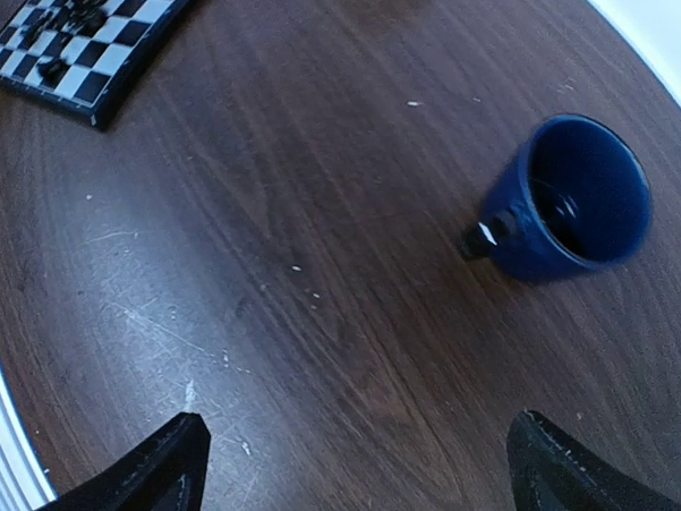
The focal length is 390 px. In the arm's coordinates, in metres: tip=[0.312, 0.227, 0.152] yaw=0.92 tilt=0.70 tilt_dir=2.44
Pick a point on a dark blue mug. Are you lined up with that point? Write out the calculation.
Dark blue mug: at (567, 211)
Going straight down, the gripper lands at: (350, 387)
Gap right in the picture ≈ 0.158 m
Gap up in the picture ≈ 0.111 m
Picture right, in the arm's axes = (cos(yaw), sin(yaw)) = (cos(0.92), sin(0.92)) = (0.606, 0.796)
Picture up, in the arm's axes = (-sin(yaw), cos(yaw)) = (-0.796, 0.606)
Move = gap right × picture right + gap up × picture up = 0.158 × (0.606, 0.796) + 0.111 × (-0.796, 0.606) = (0.007, 0.193) m
Target = tip + move = (0.312, 0.227) + (0.007, 0.193) = (0.319, 0.420) m
Distance to move = √(0.007² + 0.193²) = 0.193 m
Lined up (within 0.02 m)? 0.193 ≥ 0.02, so no
